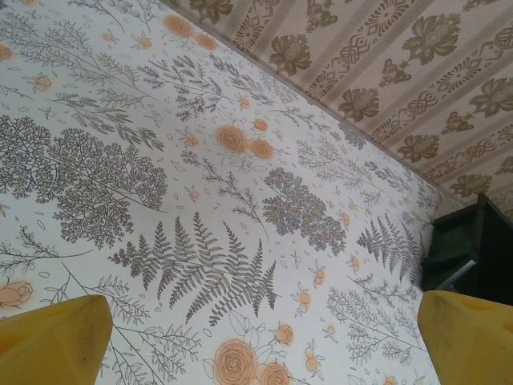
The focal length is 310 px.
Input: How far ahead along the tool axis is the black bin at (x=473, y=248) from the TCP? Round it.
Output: About 26 cm along the axis.
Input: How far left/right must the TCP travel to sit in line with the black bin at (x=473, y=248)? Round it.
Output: That's 27 cm right.
